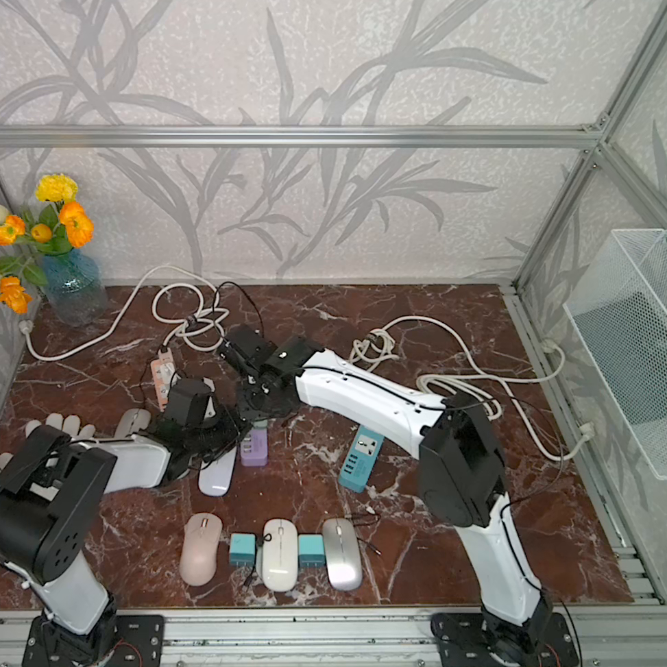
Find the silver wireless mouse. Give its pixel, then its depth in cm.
(341, 541), 82.7 cm
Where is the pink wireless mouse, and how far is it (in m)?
(202, 532), 0.828 m
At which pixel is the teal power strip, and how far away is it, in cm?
(356, 474), 89.5 cm
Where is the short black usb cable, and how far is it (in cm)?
(359, 516), 87.4 cm
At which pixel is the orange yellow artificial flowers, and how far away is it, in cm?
(60, 224), 80.9 cm
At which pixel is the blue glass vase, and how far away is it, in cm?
(77, 295), 108.5 cm
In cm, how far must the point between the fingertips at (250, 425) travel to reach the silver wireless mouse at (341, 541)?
25.5
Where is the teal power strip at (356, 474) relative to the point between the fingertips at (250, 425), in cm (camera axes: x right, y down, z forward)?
18.8, 7.7, -5.0
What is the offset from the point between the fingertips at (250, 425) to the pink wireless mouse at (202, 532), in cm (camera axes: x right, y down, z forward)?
-7.7, 15.3, -11.7
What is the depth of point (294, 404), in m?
0.67
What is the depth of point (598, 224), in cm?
101.3
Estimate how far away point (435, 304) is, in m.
1.19
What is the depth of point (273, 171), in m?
1.05
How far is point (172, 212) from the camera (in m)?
1.12
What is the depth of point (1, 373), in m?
1.10
